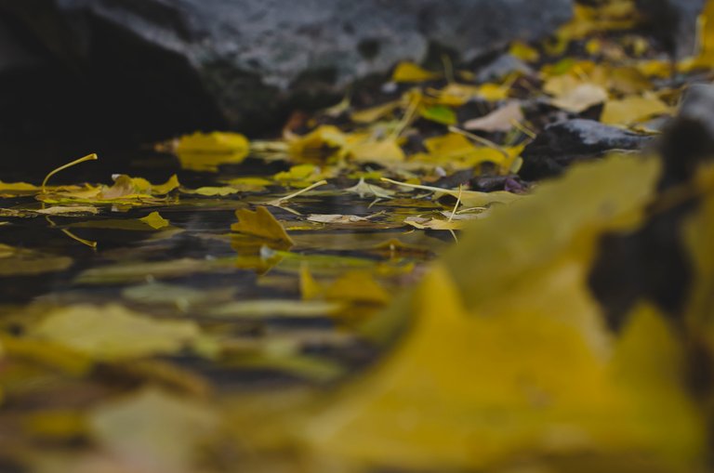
Question: Estimate how far the gray rock @ (574, 146) lies from the leaf on water @ (113, 332) in the physical scene.
Answer: 591 millimeters.

